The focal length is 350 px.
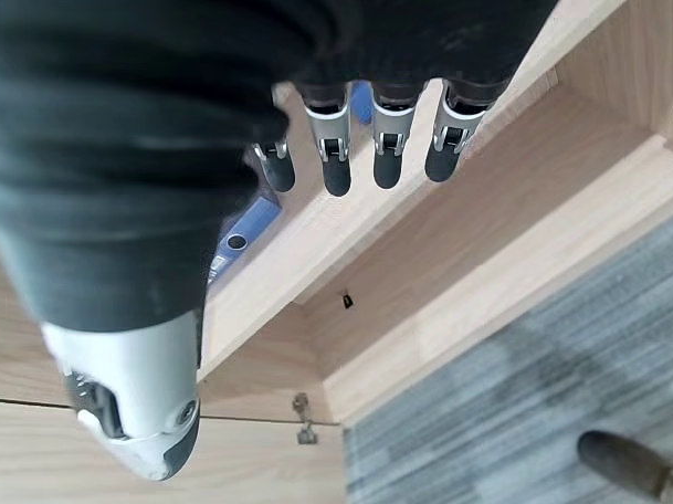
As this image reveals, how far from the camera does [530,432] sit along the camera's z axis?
583mm

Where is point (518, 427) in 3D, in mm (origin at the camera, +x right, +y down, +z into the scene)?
(312, 301, 596)

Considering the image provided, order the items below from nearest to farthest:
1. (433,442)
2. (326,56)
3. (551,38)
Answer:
1. (326,56)
2. (551,38)
3. (433,442)

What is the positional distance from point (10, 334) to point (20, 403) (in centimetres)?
8.2

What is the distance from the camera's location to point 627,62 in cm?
52.7

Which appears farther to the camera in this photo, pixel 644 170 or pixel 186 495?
pixel 644 170

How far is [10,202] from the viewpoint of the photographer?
0.041 m

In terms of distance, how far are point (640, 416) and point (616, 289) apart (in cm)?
19.7

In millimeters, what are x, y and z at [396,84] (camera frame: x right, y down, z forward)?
(15, -42, 90)

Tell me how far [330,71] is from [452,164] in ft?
0.367

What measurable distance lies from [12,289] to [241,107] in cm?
53.0

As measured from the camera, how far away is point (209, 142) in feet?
0.163

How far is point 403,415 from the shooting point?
719 millimetres

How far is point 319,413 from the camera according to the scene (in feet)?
2.315

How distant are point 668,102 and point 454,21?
2.189ft

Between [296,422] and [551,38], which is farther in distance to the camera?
[296,422]

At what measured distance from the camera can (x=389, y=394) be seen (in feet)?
2.309

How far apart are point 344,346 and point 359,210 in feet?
1.540

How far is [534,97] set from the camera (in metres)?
0.716

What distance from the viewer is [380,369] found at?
715mm

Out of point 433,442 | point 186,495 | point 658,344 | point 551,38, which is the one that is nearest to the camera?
point 551,38

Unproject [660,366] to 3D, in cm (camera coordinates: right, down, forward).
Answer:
(48.0, 17.0, 51.9)

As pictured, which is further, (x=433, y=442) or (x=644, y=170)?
(x=433, y=442)
